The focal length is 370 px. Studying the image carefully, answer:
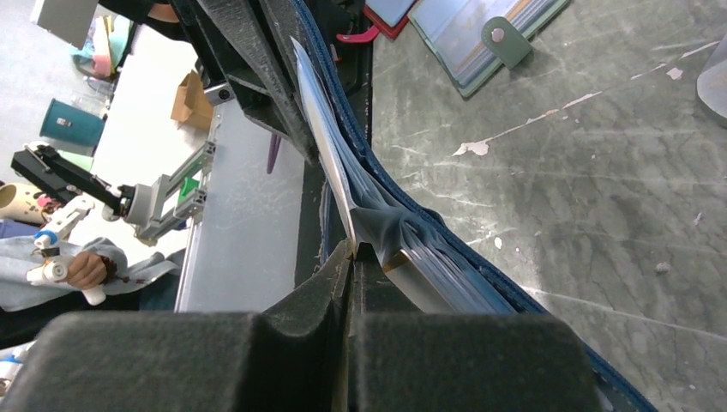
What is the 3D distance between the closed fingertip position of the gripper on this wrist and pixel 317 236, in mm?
285

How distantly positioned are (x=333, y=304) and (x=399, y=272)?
0.051 meters

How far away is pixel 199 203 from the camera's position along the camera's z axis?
79.1 centimetres

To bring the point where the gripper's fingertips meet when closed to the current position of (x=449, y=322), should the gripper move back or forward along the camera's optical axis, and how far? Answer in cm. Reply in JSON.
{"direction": "back", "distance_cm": 11.6}

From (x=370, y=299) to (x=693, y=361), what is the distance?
0.183 metres

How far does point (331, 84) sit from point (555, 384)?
0.145 metres

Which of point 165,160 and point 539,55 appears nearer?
point 539,55

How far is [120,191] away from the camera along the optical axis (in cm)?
96.4

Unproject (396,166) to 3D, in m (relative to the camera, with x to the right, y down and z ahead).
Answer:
(0.026, -0.038, 0.369)

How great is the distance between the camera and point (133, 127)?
8.293 feet

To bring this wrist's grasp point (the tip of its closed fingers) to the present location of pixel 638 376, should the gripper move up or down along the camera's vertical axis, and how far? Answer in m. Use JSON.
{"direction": "down", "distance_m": 0.069}

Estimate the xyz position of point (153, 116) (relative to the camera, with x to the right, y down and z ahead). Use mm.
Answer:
(-1546, -627, 2640)

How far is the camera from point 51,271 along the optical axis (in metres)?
0.894

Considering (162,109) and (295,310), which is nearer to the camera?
(295,310)

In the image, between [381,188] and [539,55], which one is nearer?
[381,188]

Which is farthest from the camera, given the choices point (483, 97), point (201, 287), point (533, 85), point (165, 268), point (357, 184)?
point (165, 268)

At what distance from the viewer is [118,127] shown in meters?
2.471

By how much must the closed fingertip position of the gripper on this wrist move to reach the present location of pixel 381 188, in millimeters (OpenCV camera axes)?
(10, -25, -6)

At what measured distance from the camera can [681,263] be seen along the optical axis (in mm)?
187

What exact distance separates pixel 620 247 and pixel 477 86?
17.0 cm

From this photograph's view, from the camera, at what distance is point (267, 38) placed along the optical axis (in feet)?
0.537

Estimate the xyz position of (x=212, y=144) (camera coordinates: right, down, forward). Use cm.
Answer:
(-35.9, -13.5, 84.2)

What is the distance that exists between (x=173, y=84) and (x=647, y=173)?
10.414ft

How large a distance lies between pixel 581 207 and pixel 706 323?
0.270ft

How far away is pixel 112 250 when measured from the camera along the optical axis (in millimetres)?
1004

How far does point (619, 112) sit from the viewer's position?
0.747ft

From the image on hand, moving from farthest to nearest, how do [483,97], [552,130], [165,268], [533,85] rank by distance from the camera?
[165,268], [483,97], [533,85], [552,130]
